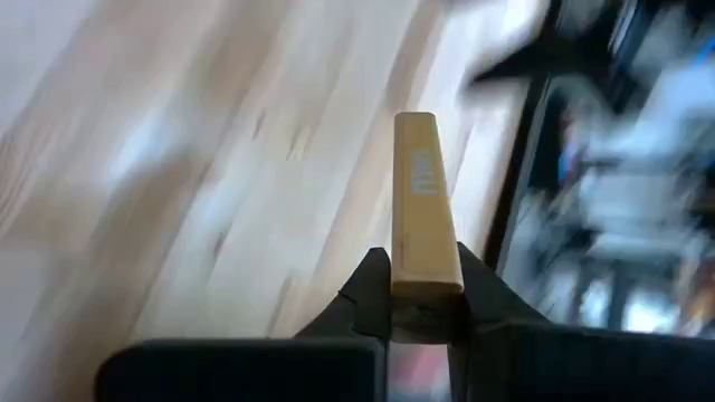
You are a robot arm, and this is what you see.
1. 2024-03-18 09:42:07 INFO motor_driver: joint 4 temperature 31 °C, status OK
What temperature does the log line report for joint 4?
31 °C
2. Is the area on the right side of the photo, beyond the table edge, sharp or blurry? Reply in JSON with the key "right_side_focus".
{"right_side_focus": "blurry"}
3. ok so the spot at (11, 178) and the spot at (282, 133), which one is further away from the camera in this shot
the spot at (282, 133)
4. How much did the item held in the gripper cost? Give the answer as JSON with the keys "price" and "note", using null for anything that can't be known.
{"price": null, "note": "The photo doesn't show what it cost, so I can't tell."}
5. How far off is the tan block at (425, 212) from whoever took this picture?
9.1 cm
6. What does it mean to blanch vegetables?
Boil briefly, then cool in ice water
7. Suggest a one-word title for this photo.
Grasped
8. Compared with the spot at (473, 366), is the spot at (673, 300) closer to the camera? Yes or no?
no
